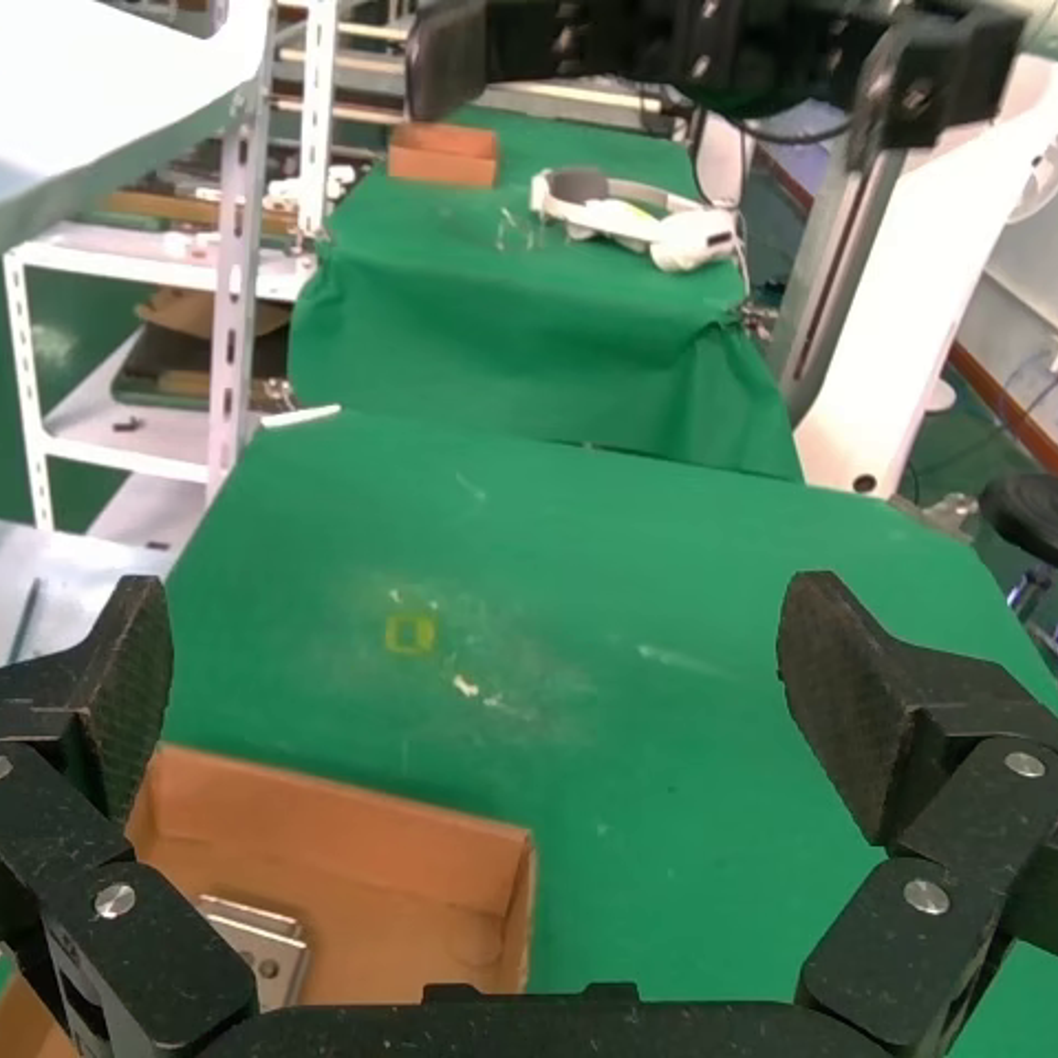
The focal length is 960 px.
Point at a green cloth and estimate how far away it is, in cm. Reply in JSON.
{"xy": [556, 342], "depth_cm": 126.6}
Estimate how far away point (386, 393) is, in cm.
130.7
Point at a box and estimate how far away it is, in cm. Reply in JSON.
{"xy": [439, 153], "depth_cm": 151.1}
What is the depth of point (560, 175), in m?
1.354
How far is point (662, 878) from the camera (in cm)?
47.6
